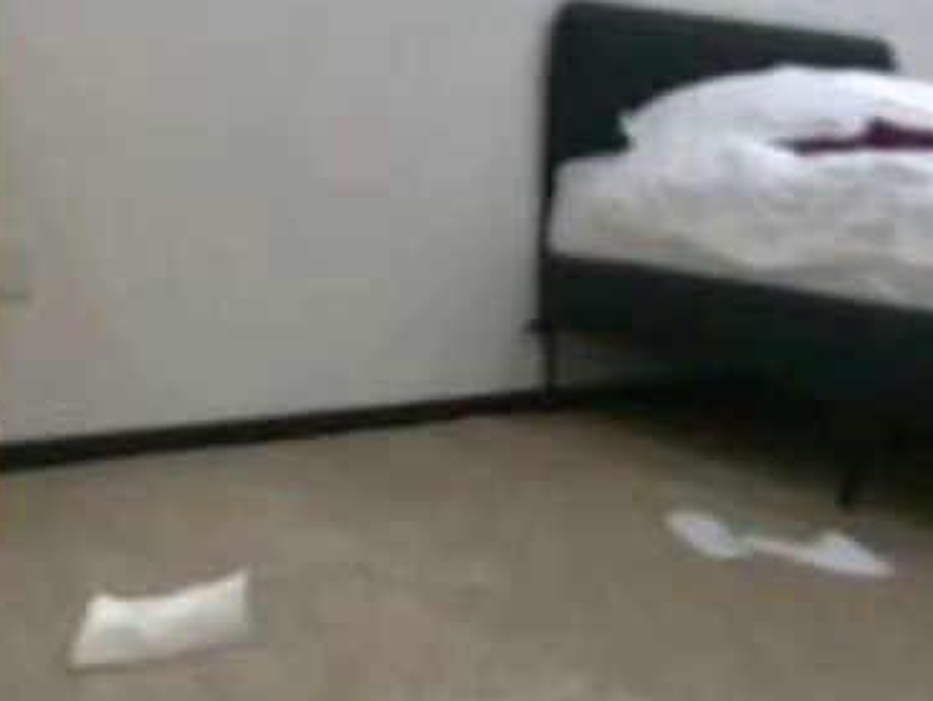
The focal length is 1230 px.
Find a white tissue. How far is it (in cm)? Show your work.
Location: (208, 616)
Edge pixels: (77, 637), (250, 609)
Apparent size = sqrt((250 - 77)^2 + (637 - 609)^2) = 175 px
True size ≈ 24.1 cm
Depth = focal length * true size / apparent size = 1230 * 24.1 / 175 = 169.4 cm
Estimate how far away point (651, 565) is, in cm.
212.0
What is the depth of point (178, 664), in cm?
167.3
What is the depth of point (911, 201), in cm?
238.3
